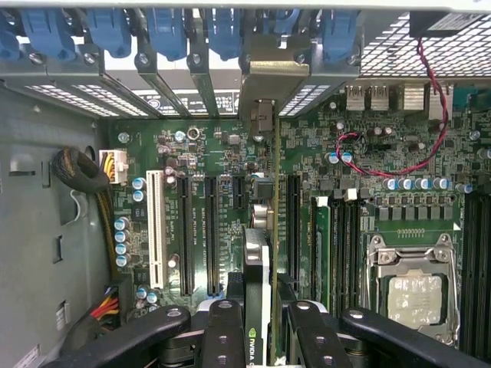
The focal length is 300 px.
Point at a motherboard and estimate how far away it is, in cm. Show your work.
Location: (376, 243)
Edge pixels: (116, 215), (466, 215)
Size in the image = 466 - 116 = 350 px
Real size ≈ 27.4 cm
Distance from the camera = focal length × real size / size in the image = 300 × 27.4 / 350 = 23.5 cm
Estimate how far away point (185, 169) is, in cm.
22.8
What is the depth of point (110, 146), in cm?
22.5
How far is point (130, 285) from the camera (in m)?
0.224
